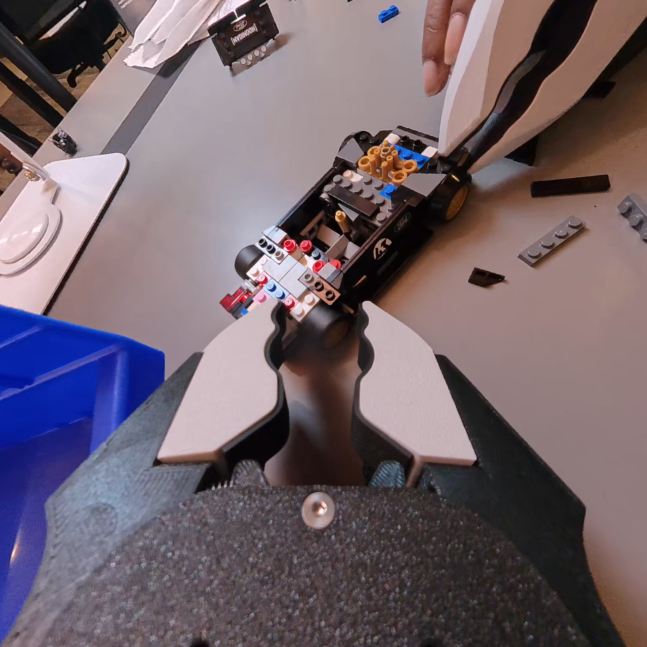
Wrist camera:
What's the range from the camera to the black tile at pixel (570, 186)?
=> 14.1 centimetres
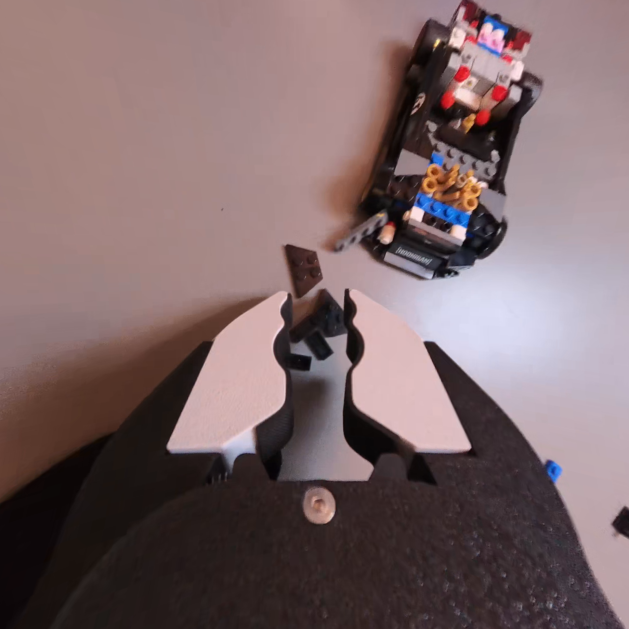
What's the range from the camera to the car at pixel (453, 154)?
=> 14.5 centimetres
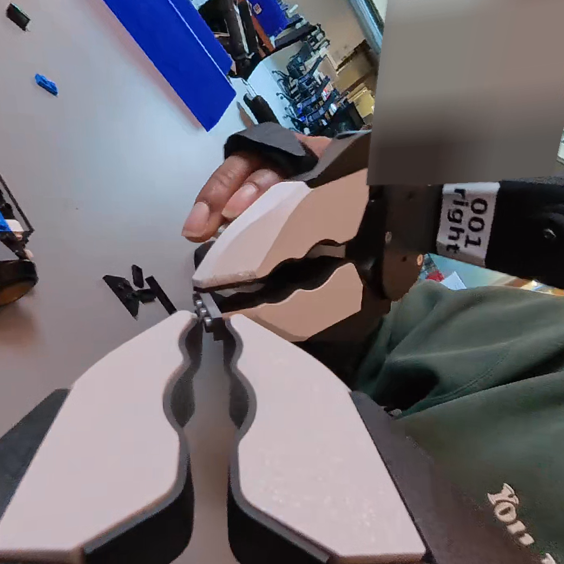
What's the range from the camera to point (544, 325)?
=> 40.1 centimetres
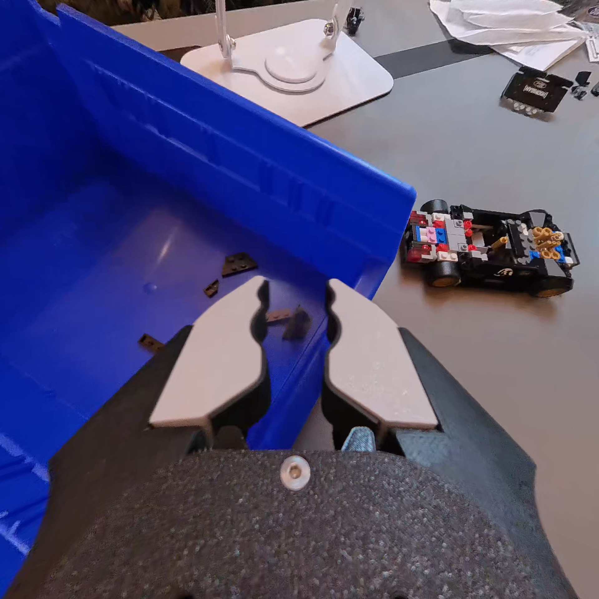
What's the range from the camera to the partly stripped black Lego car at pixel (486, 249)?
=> 22.8 centimetres
